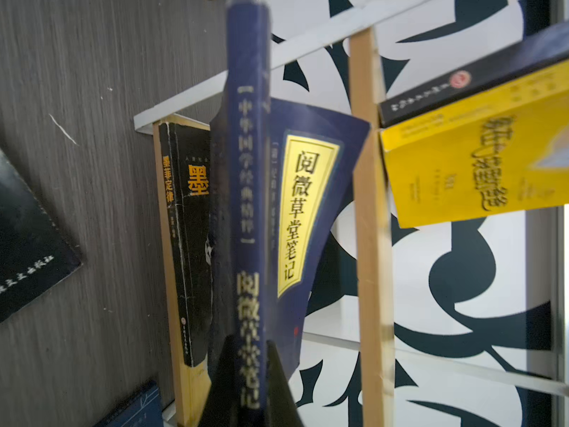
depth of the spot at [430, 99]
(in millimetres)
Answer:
145 mm
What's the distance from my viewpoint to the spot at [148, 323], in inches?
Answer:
8.8 in
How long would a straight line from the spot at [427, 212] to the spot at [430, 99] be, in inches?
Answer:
4.8 in
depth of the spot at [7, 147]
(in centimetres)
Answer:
13.6 cm
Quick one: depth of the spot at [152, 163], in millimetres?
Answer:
233 mm
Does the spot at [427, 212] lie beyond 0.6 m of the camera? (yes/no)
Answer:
No
